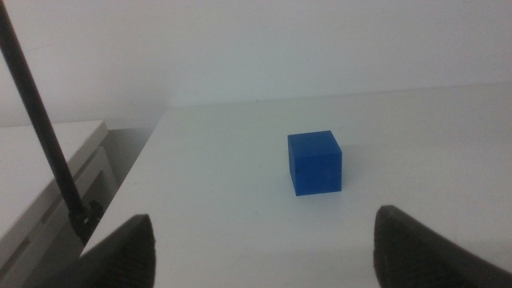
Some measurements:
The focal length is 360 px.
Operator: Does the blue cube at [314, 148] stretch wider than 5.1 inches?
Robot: no
